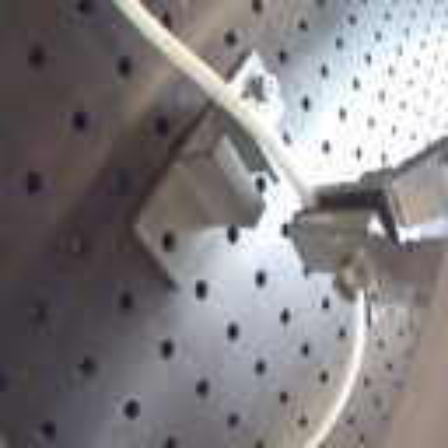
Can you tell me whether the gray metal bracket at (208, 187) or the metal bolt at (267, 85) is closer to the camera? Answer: The gray metal bracket.
